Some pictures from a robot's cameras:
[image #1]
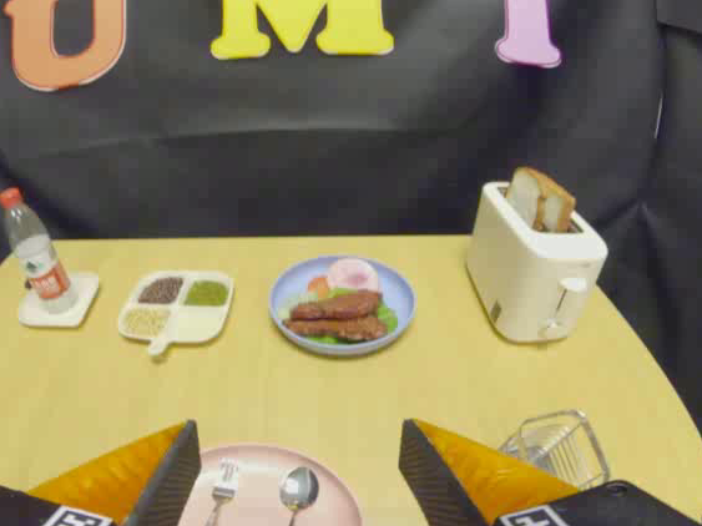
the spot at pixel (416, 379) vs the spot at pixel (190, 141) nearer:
The spot at pixel (416, 379).
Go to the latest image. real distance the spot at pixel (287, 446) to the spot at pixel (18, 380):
0.35 meters.
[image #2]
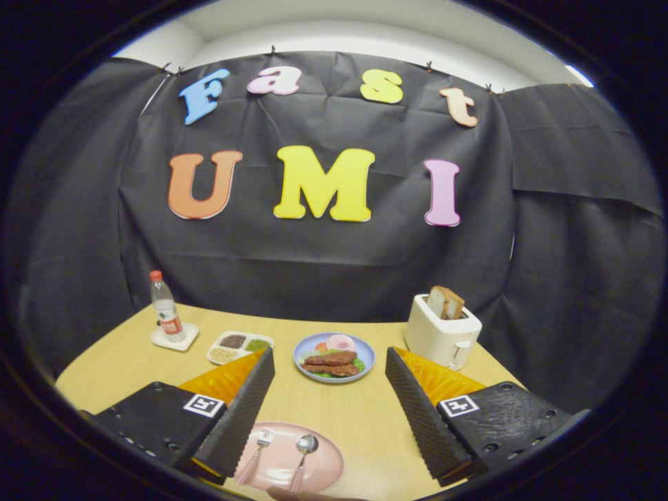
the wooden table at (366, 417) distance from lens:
0.31 meters.
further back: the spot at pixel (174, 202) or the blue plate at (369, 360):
The spot at pixel (174, 202).
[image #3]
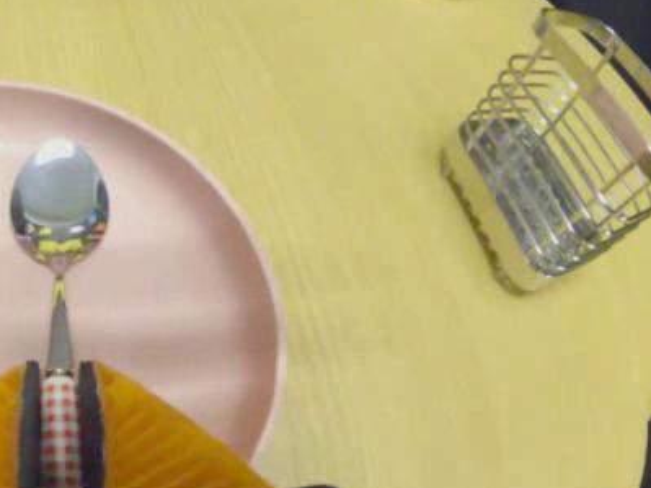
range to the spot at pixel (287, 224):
0.22 meters.
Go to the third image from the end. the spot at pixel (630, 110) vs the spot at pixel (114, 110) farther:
The spot at pixel (630, 110).
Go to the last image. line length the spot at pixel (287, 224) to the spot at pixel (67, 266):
0.09 meters.
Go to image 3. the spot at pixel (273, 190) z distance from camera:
0.23 meters.
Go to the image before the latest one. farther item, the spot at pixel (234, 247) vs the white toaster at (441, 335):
The spot at pixel (234, 247).
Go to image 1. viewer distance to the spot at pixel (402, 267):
0.62 meters.
